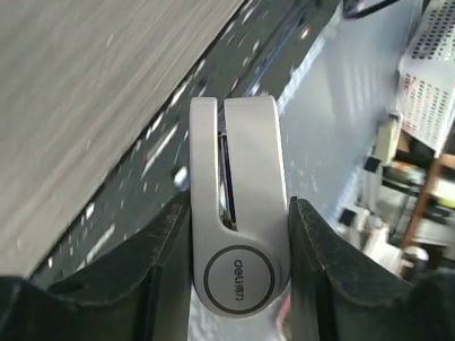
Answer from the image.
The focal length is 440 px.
How wide do my fingers need to spread to hold the small white stapler at (238, 200)? Roughly is fine. Spell it out. Three centimetres.
Figure out the length of the small white stapler at (238, 200). Roughly is fine. Spell it out. Six centimetres.
